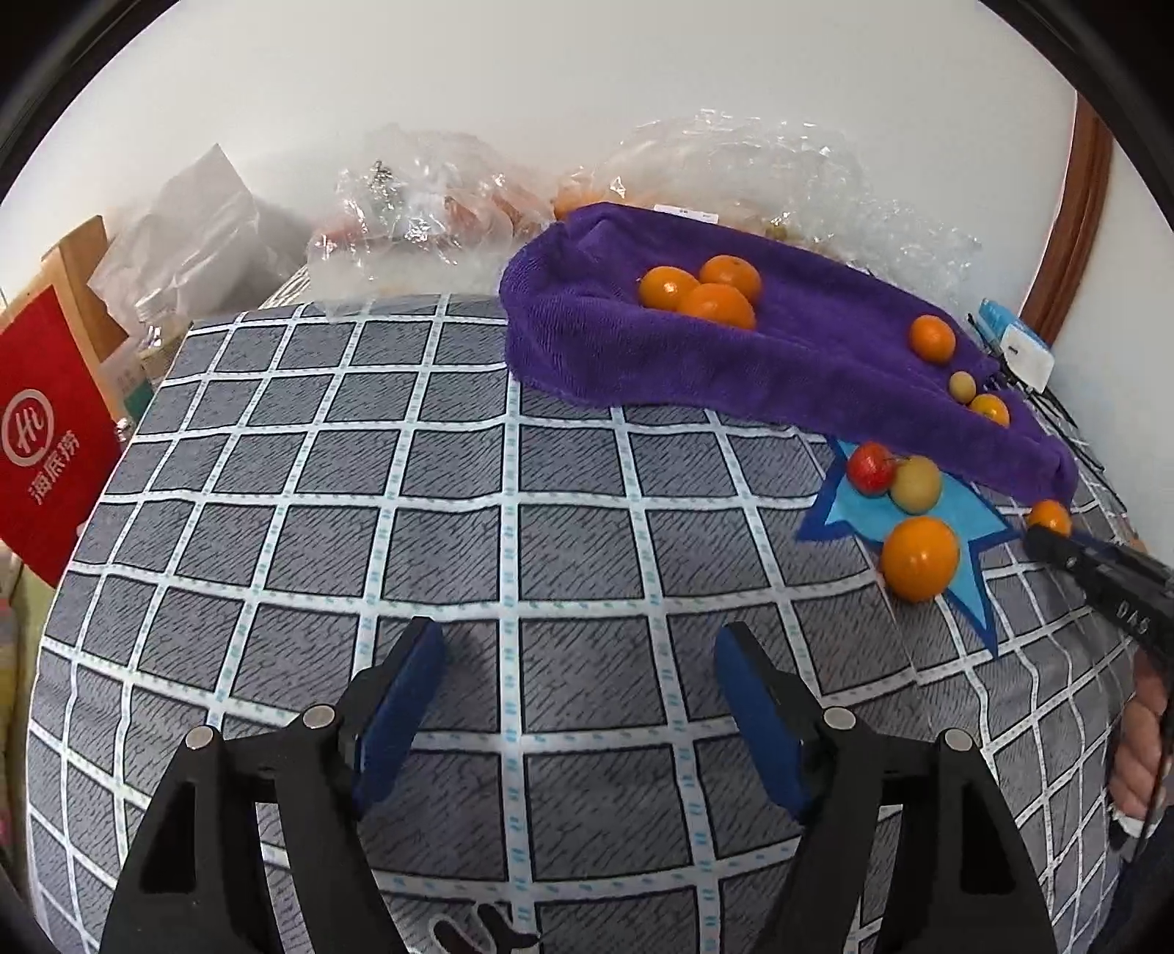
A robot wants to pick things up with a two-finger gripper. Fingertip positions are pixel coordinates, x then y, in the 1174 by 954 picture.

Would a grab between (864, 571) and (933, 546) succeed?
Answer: Yes

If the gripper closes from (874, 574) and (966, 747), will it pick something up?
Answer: No

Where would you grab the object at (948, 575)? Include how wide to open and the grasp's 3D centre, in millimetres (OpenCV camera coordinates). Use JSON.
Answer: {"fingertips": [[860, 503], [949, 649]], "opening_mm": 69, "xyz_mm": [121, 23, 134]}

